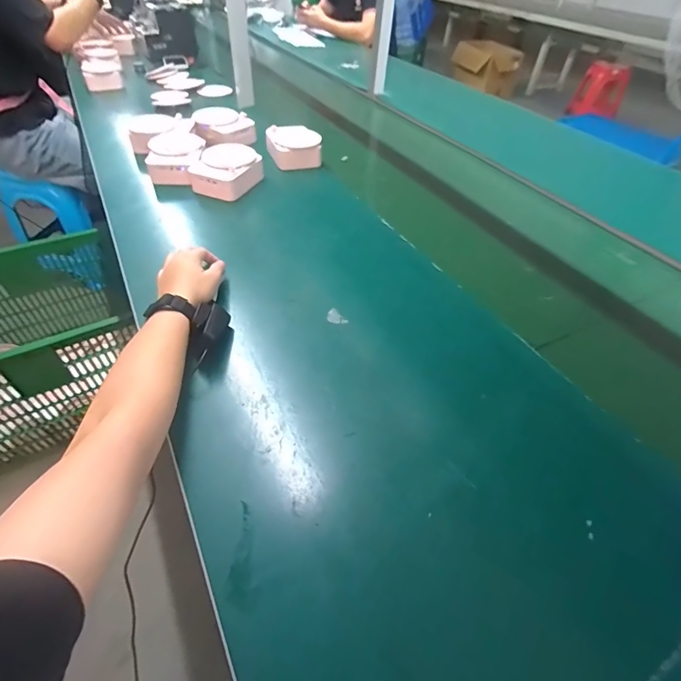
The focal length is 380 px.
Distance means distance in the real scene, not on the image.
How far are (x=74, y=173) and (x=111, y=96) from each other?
1.116ft

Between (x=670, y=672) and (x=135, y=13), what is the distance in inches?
88.87

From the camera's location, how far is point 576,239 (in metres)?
0.748

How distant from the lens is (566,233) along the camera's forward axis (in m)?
0.763

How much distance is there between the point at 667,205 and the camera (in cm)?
109.0

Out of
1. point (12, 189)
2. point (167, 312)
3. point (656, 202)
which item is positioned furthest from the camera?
point (12, 189)

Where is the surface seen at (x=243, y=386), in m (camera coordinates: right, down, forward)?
(-0.111, 0.053, 0.439)

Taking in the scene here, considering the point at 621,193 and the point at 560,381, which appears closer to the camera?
the point at 560,381

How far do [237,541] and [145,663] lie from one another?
741 mm

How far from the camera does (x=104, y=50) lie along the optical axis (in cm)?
134.1

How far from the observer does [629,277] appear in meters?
0.651

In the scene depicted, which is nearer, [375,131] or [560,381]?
[560,381]

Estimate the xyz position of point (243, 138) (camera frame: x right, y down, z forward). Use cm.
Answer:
(-22.6, -47.0, 89.5)

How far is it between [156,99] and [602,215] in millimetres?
1398

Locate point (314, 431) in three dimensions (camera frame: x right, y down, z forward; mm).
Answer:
(-32, 114, 480)

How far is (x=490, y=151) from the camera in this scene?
1.447 m

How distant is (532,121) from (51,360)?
5.467 ft

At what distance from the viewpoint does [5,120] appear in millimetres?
1276

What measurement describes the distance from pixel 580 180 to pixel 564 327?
3.328 feet

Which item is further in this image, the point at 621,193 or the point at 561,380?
the point at 621,193

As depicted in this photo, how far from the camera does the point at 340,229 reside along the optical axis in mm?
678

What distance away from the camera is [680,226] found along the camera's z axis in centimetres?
105.6

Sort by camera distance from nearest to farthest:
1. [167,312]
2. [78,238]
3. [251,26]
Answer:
[167,312] → [78,238] → [251,26]
